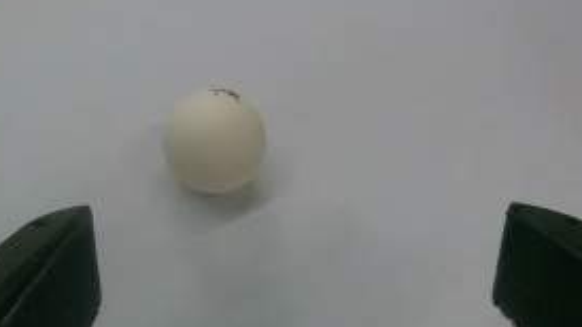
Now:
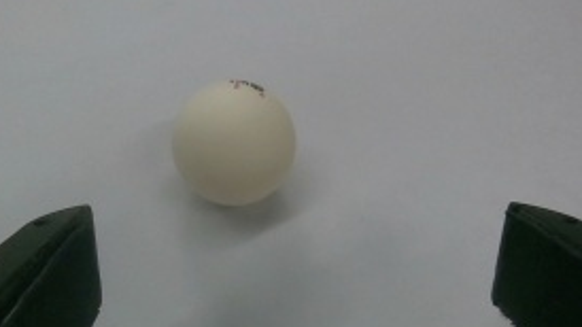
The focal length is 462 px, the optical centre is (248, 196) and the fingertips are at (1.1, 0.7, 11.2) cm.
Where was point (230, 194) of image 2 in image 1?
[213, 191]
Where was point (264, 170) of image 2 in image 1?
[239, 168]
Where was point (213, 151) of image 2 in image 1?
[198, 150]
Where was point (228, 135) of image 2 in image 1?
[210, 135]
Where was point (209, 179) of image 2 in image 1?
[194, 177]
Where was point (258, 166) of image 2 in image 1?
[235, 163]
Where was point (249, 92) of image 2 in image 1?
[226, 98]
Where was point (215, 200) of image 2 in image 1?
[201, 195]
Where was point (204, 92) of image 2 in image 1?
[189, 98]
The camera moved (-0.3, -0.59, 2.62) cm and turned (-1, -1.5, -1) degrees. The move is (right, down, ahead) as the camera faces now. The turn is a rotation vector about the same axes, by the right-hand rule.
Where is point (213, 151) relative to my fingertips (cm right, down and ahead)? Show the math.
Same point in image 1: (198, 150)
Lens distortion: small
Without the rotation = (198, 150) rotated by (1, 1.5, 1) degrees = (211, 141)
Disparity in y = 141 - 151 = -10 px
Pixels from centre = 141 - 196 = -55 px
Depth = (focal length * move down - pixels from centre * move ahead) / disparity = (462 * (-0.59) - (-55) * 2.62) / (-10) = (-272.58 - (-144.1)) / (-10) = -128.48 / (-10) = 12.8 cm
Right of the camera = (x - centre x) * depth / focal length = (213 - 248) * 12.8 / 462 = -1.0 cm
Down from the camera = (y - centre y) * depth / focal length = (151 - 196) * 12.8 / 462 = -1.2 cm
Offset = (right, down, depth) - fingertips = (-1.0, -1.2, 12.8) - (1.1, 0.7, 11.2) = (-2.1, -1.9, 1.6) cm
Between the fingers? no
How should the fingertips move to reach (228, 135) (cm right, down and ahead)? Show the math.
Same point in image 1: (210, 135)
Lens distortion: small
Without the rotation = (210, 135) rotated by (1, 1.5, 1) degrees = (223, 126)
Disparity in y = 126 - 135 = -9 px, too small to triangulate
Depth by eye ≈ 13.2 cm
Right of the camera = (x - centre x) * depth / focal length = (228 - 248) * 13.2 / 462 = -0.6 cm
Down from the camera = (y - centre y) * depth / focal length = (135 - 196) * 13.2 / 462 = -1.7 cm
Offset = (right, down, depth) - fingertips = (-0.6, -1.7, 13.2) - (1.1, 0.7, 11.2) = (-1.7, -2.4, 2.0) cm
Between the fingers? no
